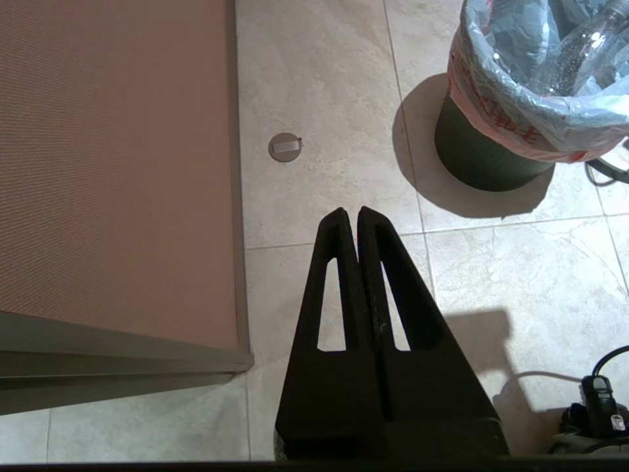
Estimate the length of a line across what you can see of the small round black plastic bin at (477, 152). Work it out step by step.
Actual span ~ 17.6 cm
Endpoints: (436, 124), (524, 184)
Span in the image = sqrt((524 - 436)**2 + (184 - 124)**2) = 107 px
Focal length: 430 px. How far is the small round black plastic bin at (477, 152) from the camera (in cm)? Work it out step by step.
Distance from the camera = focal length * actual span / span in the image = 430 * 17.6 / 107 = 70.7 cm
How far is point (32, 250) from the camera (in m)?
0.191
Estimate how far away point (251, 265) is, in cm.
70.0
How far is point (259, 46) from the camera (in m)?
0.861
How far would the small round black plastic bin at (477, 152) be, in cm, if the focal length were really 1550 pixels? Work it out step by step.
Distance from the camera = focal length * actual span / span in the image = 1550 * 17.6 / 107 = 255.0 cm
